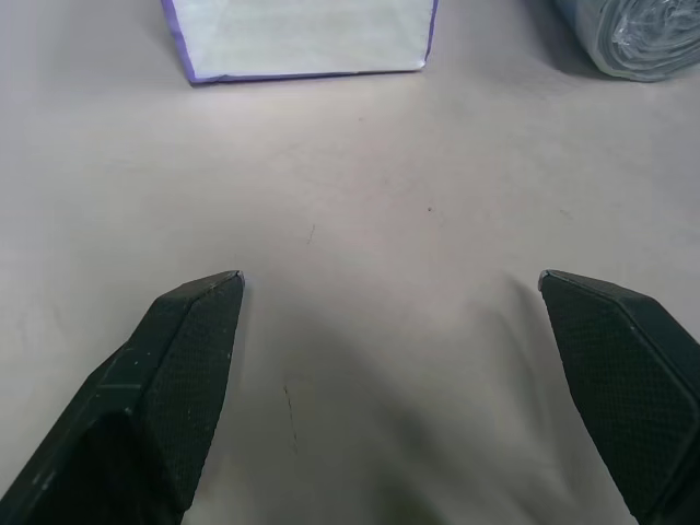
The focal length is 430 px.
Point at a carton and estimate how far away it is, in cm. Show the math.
Position in the image: (301, 38)
Edges: (175, 42), (431, 42)
Apparent size = 431 − 175 = 256 px
Physical size ≈ 8.8 cm
Distance from the camera = focal length × physical size ÷ apparent size = 430 × 8.8 ÷ 256 = 14.8 cm
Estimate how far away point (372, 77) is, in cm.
15.8
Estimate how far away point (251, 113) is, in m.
0.145
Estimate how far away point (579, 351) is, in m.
0.082
